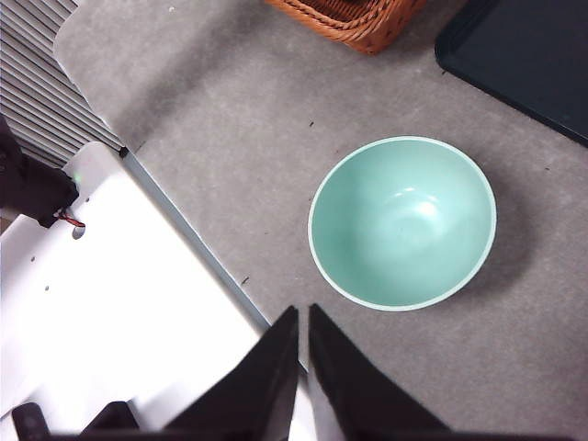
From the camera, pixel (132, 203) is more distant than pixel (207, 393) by 14.6 inches.
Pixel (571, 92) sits 11.9 inches from the camera.
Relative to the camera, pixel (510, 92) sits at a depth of 12.6 inches.
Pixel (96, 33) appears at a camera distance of 23.3 inches.
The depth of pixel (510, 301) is 10.9 inches.
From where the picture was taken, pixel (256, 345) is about 3.8 inches away.
